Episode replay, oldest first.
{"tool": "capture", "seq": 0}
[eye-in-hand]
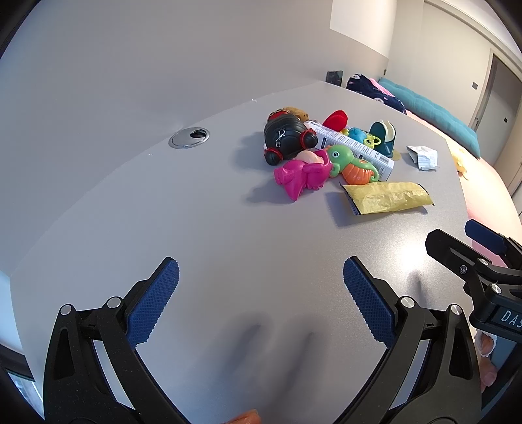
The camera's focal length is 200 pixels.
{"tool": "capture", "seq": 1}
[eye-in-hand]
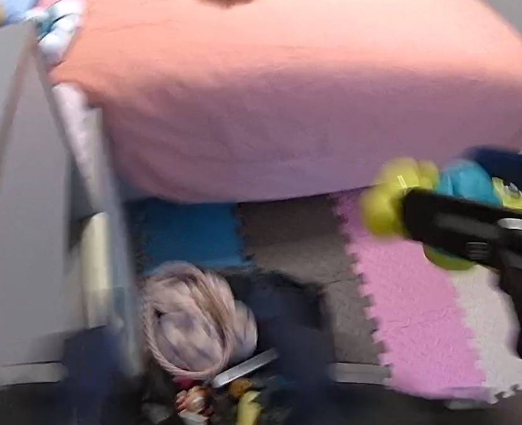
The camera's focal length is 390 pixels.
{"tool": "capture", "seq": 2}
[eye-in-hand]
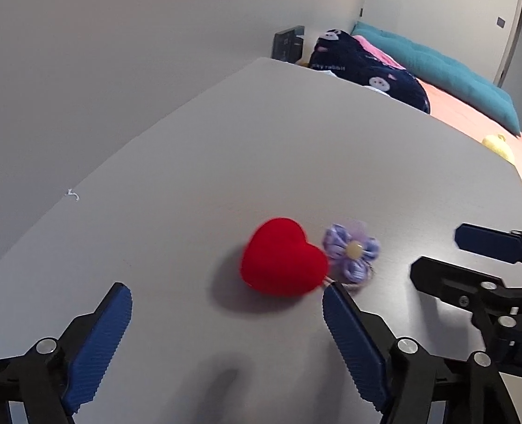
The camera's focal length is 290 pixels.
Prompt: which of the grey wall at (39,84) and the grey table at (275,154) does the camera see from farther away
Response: the grey table

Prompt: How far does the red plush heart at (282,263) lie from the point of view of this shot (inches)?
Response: 5.7 inches

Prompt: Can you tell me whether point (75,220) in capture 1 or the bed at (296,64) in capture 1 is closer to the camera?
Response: point (75,220) in capture 1

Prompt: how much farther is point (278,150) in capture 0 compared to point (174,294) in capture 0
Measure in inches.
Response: 3.7 inches

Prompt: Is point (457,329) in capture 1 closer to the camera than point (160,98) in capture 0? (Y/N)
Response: N

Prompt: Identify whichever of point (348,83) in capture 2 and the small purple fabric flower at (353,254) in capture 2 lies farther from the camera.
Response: point (348,83) in capture 2

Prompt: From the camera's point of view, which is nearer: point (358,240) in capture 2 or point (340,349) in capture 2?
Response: point (340,349) in capture 2

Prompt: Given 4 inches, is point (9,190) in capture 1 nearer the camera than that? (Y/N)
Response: N

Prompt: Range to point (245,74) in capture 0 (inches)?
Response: 13.3 inches

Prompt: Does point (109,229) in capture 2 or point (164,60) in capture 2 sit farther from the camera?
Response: point (164,60) in capture 2

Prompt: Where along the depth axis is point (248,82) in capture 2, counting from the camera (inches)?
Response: 14.0 inches

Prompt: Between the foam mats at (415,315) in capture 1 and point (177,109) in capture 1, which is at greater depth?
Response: the foam mats at (415,315) in capture 1

